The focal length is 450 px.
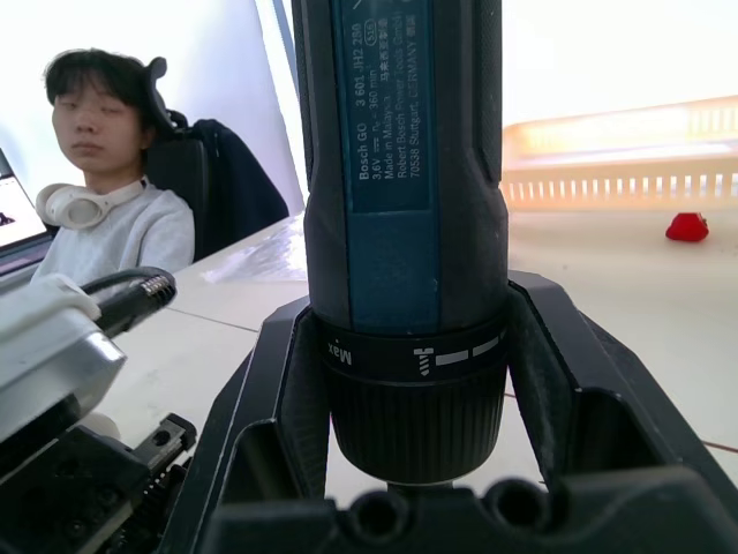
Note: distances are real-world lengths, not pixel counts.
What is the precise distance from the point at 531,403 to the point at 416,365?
0.069 feet

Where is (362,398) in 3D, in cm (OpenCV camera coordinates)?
(-0.1, 2.2, 8.1)

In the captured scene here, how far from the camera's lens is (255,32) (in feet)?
3.32

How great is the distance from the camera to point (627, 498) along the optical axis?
4.8 cm

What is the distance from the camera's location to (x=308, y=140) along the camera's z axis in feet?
0.24

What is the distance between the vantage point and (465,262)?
0.07 metres

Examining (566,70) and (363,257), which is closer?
(363,257)

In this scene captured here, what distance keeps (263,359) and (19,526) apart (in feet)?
0.28

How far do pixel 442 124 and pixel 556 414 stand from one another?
4.5cm

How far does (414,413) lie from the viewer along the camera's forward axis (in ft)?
0.26

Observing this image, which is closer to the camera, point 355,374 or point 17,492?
point 355,374

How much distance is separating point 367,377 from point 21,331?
0.07 m

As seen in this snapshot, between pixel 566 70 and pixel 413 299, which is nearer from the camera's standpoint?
pixel 413 299

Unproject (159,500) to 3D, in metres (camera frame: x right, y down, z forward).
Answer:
(-0.066, 0.071, 0.141)

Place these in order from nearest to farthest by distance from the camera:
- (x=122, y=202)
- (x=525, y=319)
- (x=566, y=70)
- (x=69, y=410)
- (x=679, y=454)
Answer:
(x=679, y=454) < (x=525, y=319) < (x=69, y=410) < (x=566, y=70) < (x=122, y=202)

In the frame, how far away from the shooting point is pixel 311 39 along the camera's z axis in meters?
0.07

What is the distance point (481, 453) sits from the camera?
0.288ft

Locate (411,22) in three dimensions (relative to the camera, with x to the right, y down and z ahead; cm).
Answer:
(0.6, -3.5, 6.2)

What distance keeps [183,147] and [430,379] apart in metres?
0.96

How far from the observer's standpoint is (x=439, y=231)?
0.07 metres

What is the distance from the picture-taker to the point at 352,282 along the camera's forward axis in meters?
0.07

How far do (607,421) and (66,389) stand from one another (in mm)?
97

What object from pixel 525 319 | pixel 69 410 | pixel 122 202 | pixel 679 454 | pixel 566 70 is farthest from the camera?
pixel 122 202
